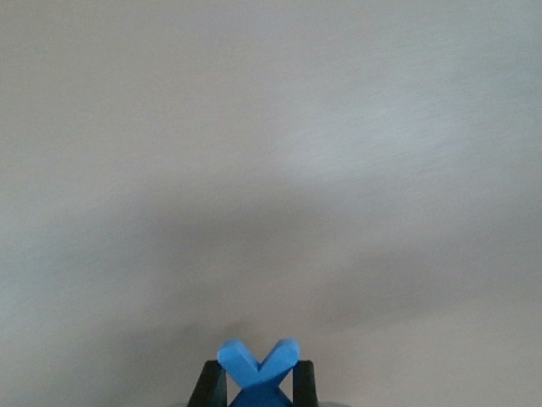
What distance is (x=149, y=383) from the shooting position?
0.22 metres

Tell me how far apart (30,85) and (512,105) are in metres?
0.23

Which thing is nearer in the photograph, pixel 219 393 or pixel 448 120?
pixel 219 393

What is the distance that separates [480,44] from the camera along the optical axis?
0.20 meters

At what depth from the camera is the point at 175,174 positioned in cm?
21.1

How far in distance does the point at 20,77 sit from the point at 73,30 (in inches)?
1.36

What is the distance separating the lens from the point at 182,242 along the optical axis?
0.21 metres

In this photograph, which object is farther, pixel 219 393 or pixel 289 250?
pixel 289 250

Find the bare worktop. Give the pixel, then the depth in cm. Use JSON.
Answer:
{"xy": [284, 126], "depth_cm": 20.7}

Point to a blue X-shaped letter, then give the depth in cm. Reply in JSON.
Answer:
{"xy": [257, 379], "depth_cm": 14.4}

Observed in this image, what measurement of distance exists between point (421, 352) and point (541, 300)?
66 mm

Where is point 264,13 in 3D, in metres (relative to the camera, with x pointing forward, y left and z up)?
(0.204, 0.003, 0.089)

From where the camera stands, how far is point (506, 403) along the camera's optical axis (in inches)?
8.25

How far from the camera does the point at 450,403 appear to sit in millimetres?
211

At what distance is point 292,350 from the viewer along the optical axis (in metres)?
0.14

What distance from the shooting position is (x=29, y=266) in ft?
0.71

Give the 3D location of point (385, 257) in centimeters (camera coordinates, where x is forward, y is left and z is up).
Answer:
(20.8, -5.7, -2.7)

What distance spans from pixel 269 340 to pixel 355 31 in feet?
0.51

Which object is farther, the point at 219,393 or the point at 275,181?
the point at 275,181
